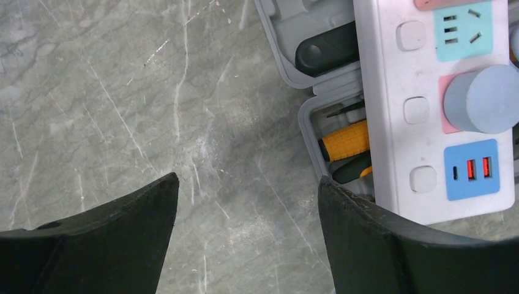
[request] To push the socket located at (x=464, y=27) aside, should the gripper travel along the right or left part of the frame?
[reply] right
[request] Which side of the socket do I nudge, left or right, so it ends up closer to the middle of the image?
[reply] right
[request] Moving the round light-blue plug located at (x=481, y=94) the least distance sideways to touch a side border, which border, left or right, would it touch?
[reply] right
